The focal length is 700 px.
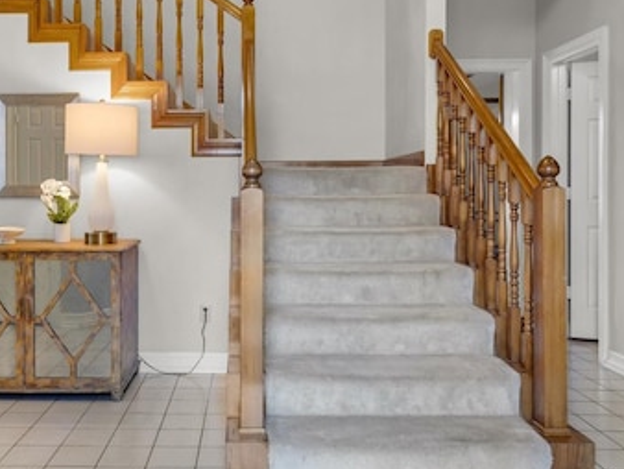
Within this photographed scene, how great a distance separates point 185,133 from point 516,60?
2.93 m

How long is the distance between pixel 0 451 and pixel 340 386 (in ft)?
4.97

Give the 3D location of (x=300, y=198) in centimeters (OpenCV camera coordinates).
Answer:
(-8, -22, 413)

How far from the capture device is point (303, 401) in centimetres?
301

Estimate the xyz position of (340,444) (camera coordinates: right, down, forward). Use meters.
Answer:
(0.10, 0.80, 2.77)

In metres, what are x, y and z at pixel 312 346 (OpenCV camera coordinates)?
(0.00, 0.51, 3.29)

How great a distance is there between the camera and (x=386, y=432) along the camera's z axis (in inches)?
113

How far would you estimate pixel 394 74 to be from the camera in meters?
5.14

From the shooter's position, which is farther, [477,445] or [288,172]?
[288,172]

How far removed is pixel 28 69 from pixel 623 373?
4135 millimetres

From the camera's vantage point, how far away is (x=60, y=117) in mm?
4194

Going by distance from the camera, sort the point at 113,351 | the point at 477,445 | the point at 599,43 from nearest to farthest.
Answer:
the point at 477,445, the point at 113,351, the point at 599,43

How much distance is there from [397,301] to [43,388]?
194 centimetres

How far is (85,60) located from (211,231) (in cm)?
133

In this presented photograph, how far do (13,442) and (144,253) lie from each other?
1.49m

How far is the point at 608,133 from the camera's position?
15.5ft

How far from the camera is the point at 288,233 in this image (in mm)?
3797

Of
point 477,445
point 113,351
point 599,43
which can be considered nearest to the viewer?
point 477,445

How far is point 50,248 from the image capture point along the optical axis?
368cm

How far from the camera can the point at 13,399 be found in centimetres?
375

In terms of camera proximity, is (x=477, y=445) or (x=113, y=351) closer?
(x=477, y=445)

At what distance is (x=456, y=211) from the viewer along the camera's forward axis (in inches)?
153

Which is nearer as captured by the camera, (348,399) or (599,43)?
(348,399)
